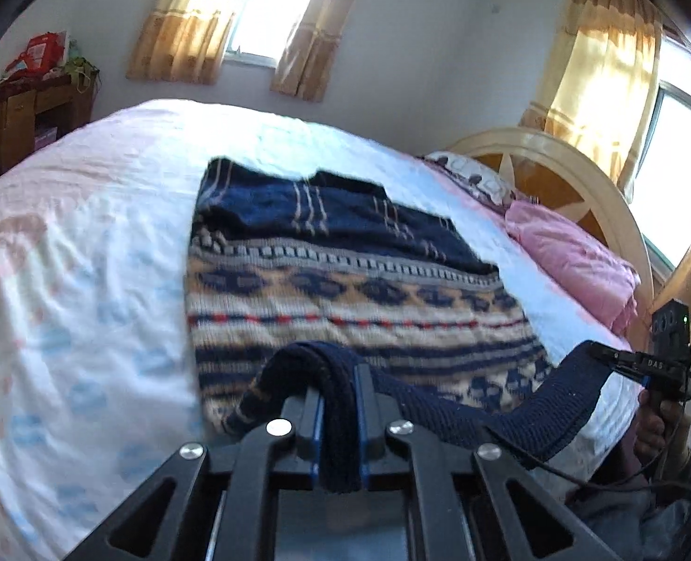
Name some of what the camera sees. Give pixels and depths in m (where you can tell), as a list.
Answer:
- cream headboard (583,182)
- bed (91,261)
- knitted sweater (349,280): 0.299 m
- pink quilt (578,257): 0.661 m
- pillow (475,177): 1.190 m

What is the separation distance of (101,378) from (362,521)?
191 mm

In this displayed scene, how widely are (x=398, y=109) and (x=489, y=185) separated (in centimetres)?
136.7

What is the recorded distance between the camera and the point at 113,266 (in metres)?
0.191

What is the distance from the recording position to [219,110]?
0.905 metres

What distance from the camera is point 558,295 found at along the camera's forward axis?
21.92 inches

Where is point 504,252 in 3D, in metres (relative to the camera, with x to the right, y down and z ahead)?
(0.413, -0.078, 0.663)

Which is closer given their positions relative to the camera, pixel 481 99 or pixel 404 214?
pixel 404 214

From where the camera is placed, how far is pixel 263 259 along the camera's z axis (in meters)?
0.275

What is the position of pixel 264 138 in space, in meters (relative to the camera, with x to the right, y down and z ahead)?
(-0.219, -0.394, 0.698)

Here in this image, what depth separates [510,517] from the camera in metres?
0.038

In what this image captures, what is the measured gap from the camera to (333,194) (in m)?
0.443

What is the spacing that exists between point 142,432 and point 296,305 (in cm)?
16.1

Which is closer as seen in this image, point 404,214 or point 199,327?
point 199,327

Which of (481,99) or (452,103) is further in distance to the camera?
(452,103)

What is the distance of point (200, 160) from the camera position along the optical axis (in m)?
0.439

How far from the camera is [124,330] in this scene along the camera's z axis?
160mm

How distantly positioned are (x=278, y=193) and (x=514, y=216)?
2.658 ft
